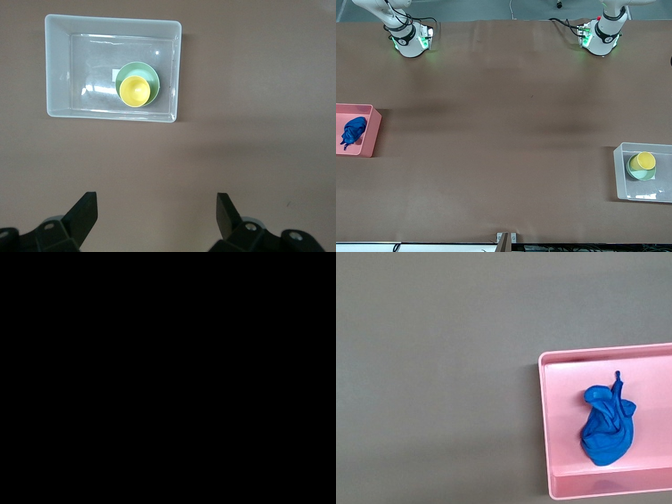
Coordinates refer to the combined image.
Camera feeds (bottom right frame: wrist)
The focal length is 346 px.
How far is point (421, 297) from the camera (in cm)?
61.6
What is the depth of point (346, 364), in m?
0.63
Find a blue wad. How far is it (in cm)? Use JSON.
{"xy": [610, 428], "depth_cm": 60.2}
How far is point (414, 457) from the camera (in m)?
0.66
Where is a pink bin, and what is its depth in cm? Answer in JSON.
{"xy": [640, 486], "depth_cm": 59.9}
